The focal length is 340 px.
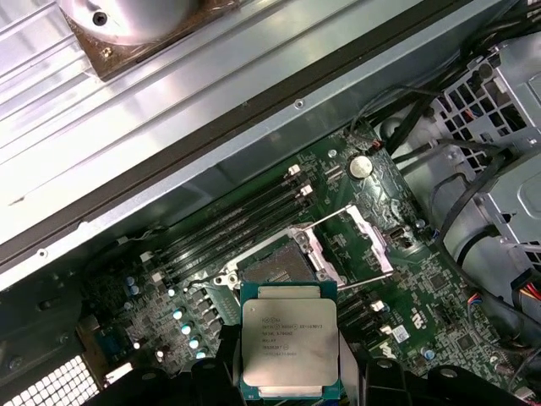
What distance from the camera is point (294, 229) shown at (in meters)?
0.298

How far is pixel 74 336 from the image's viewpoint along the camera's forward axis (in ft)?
0.867

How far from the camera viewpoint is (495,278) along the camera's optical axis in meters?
0.310

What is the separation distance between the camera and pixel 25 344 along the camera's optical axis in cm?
19.8

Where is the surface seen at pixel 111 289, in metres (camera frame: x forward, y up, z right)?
(0.300, -0.074, -0.144)

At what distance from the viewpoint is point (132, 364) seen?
0.279 metres

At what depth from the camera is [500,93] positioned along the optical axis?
235 mm

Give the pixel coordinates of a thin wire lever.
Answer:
(338,211)

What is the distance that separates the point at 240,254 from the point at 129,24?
233mm

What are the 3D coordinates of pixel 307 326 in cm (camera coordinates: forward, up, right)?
(14.5, -5.2, 1.6)

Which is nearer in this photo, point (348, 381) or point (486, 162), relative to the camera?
point (348, 381)

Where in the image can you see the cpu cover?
(366, 241)

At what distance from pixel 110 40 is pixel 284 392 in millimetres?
340

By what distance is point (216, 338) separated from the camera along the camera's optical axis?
11.56 inches

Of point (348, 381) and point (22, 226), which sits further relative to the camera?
point (22, 226)

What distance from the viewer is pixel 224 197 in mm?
302

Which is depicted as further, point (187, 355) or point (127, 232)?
point (187, 355)

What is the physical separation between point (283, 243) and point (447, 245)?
0.509 ft

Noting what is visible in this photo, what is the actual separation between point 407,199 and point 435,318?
0.357 ft
